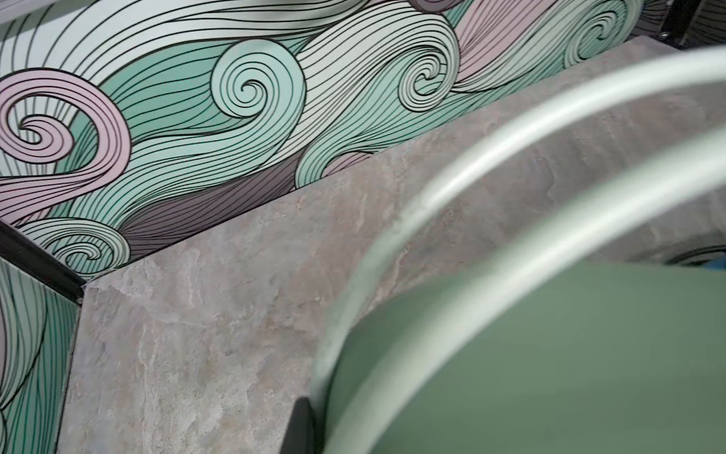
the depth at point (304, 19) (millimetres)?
Roughly 474mm.

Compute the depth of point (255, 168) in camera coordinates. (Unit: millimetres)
Roughly 596mm.

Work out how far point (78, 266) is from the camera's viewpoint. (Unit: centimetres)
Roughly 58.4cm.

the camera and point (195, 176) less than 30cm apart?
No.

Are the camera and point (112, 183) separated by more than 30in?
No.

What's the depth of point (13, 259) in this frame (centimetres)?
Roughly 49.3cm.

